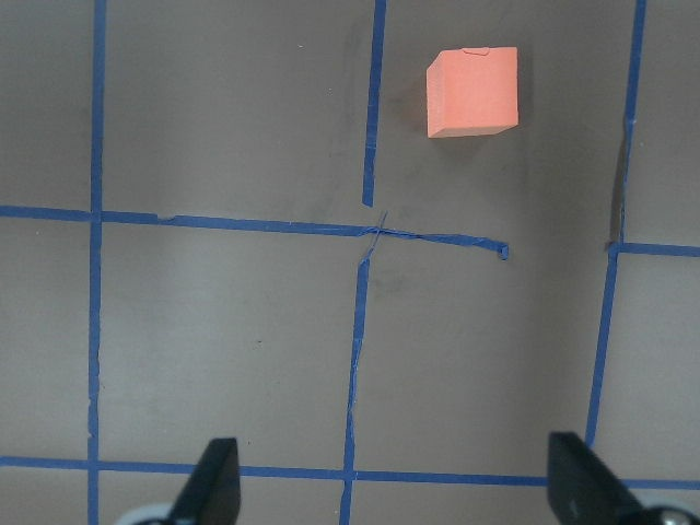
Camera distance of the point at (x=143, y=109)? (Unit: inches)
18 inches

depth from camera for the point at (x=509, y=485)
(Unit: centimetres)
50 centimetres

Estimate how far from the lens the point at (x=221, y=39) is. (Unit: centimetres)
44 centimetres

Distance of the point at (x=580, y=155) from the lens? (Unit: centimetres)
47 centimetres

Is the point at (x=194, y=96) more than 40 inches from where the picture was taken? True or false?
false

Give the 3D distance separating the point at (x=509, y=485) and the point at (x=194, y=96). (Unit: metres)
0.47 metres

